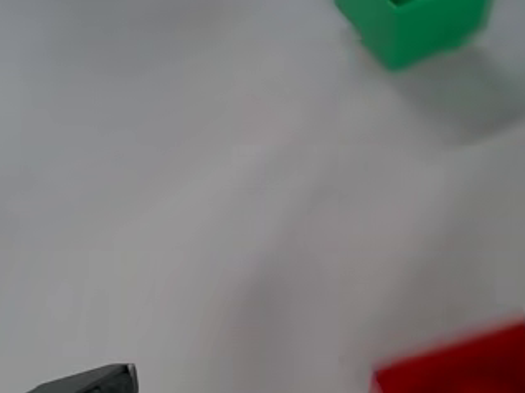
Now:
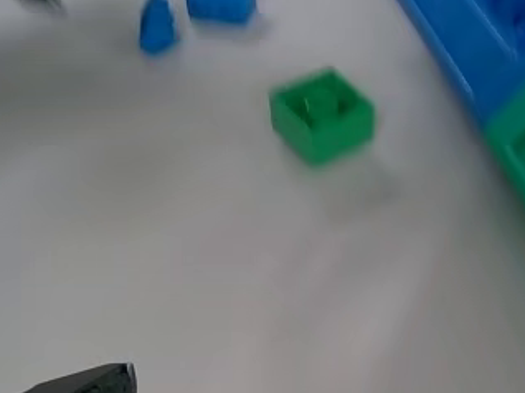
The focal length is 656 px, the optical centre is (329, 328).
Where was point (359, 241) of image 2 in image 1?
[457, 187]
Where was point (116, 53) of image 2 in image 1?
out of view
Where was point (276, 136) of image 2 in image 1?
[341, 14]
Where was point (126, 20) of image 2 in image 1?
out of view
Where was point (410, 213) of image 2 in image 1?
out of view
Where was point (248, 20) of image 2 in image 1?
out of view
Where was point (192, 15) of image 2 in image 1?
out of view
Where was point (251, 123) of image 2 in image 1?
out of view
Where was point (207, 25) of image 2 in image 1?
out of view
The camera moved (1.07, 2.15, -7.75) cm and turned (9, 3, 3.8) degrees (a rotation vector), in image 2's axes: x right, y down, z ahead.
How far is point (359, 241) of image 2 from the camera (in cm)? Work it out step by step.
Match in image 1: (457, 187)
Lens distortion: small
Corrected for the turn = (457, 187) rotated by (-9, -3, -3.8) degrees = (413, 286)
Shift in x = 413 − 359 = 54 px
Pixels from centre = 413 − 329 = 84 px
Depth = (focal length × move right − pixels from centre × move ahead) / shift = (656 × 1.07 − 84 × (-7.75)) / 54 = (701.92 − (-651)) / 54 = 1352.92 / 54 = 25.1 cm
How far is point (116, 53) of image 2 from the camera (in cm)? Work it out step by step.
Match in image 1: out of view, so can't triangulate
Estimated depth ≈ 30.9 cm
